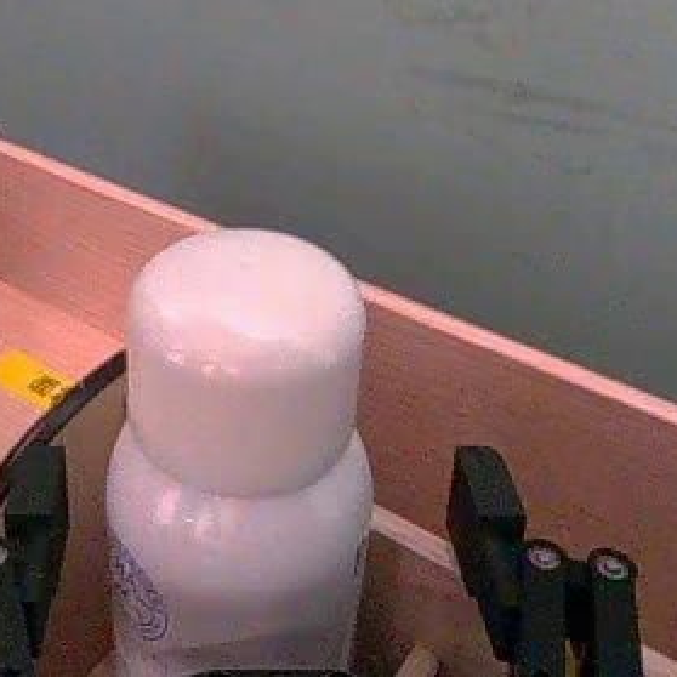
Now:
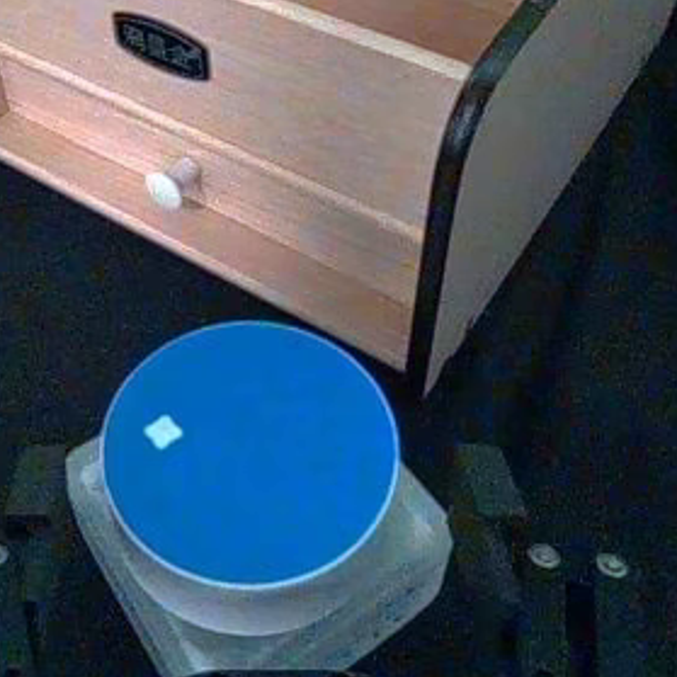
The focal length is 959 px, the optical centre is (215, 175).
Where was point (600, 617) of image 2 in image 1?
on the gripper
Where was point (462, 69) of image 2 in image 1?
out of view
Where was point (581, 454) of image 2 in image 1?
out of view
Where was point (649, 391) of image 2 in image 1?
out of view
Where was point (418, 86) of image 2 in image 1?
out of view
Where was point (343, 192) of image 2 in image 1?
out of view
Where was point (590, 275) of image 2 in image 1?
out of view
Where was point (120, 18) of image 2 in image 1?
out of view
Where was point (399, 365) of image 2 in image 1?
out of view
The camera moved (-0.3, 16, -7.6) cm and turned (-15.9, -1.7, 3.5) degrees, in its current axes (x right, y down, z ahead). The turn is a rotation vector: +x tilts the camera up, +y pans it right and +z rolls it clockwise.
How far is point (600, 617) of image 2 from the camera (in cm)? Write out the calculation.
In image 1: it moves with the camera, so can't triangulate
Estimated depth ≈ 12.3 cm
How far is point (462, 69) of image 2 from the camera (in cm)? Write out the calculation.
In image 1: out of view, so can't triangulate
Estimated depth ≈ 19.0 cm
